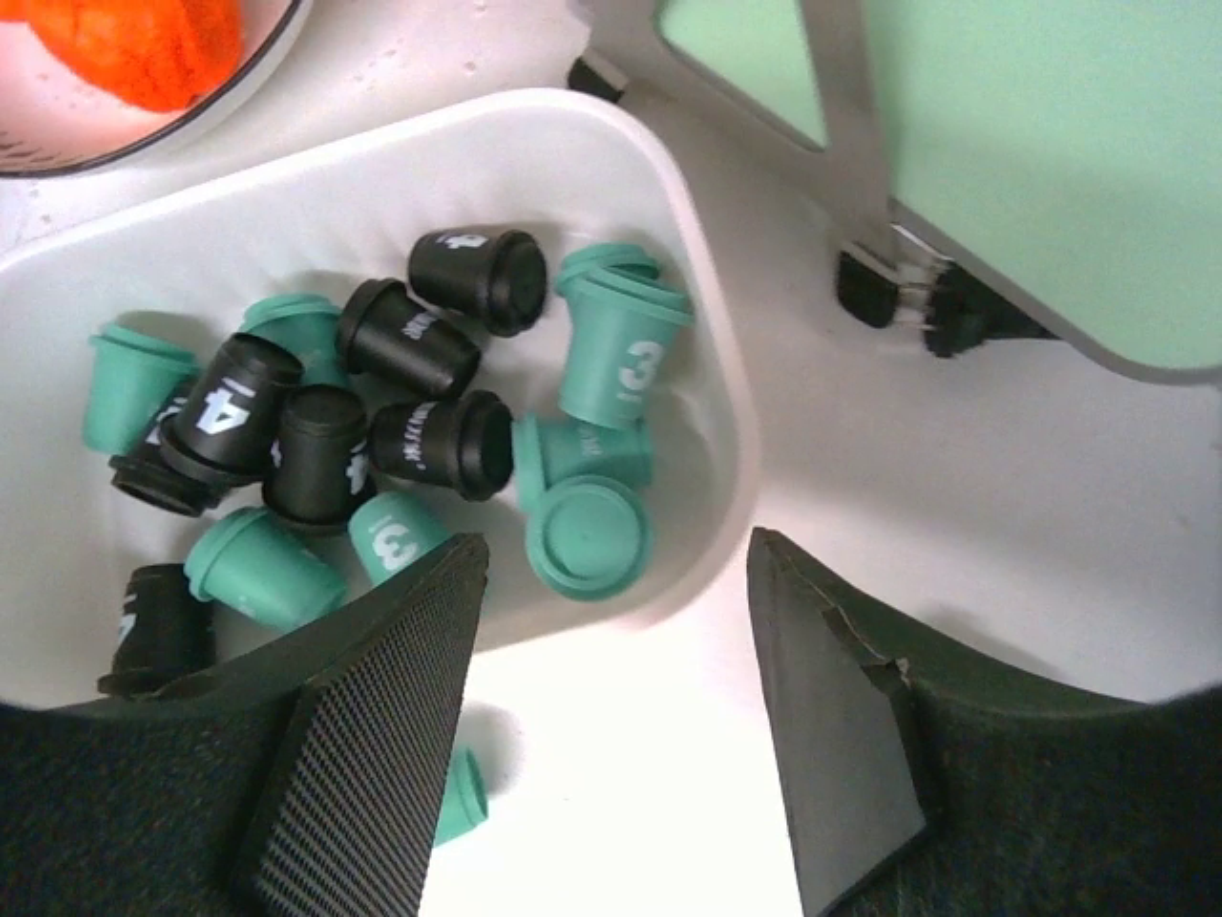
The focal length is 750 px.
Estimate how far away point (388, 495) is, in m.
0.245
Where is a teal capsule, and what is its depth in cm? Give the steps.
Position in the image: (461, 791)
Endpoints: (459, 836), (475, 755)
Size in pixels = sqrt((475 - 459)**2 + (836 - 755)**2) = 83 px
Physical size ~ 2.4 cm
Distance from the camera = focal length * physical size / size in pixels = 750 * 2.4 / 83 = 21.7 cm
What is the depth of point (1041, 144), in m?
0.180
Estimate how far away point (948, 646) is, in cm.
8.8
